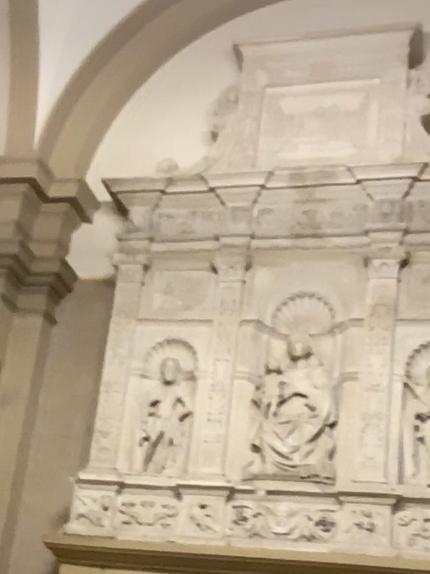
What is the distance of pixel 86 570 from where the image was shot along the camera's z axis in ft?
15.2

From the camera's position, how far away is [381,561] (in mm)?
4313

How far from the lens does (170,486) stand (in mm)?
4808

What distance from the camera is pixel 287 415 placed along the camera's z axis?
487cm

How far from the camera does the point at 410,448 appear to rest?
4.66 metres
